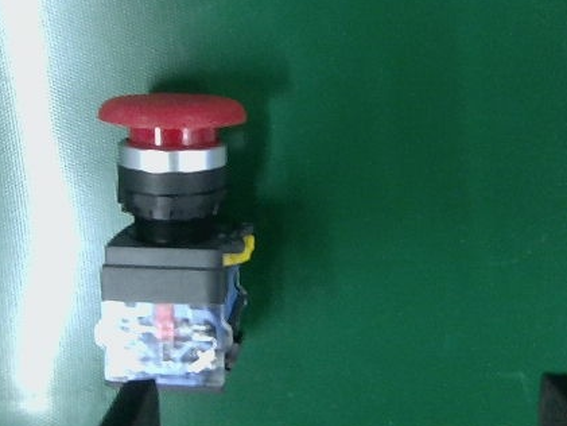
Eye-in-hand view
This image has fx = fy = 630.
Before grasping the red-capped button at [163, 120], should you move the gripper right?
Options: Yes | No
No
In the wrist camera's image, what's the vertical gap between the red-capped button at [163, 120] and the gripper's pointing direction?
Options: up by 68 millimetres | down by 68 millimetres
up by 68 millimetres
